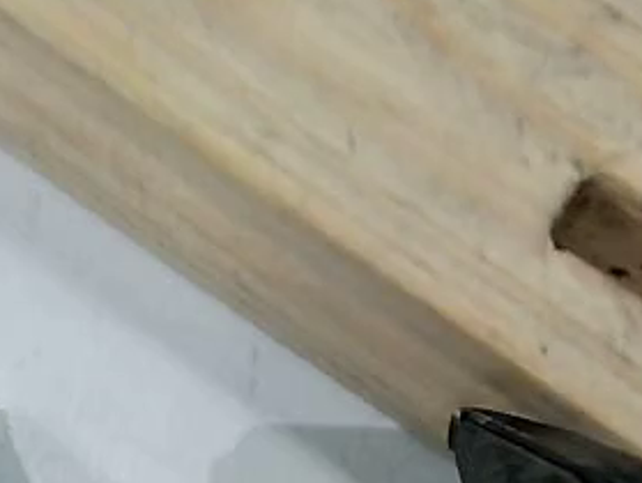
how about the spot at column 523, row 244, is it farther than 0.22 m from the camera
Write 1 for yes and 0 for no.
0

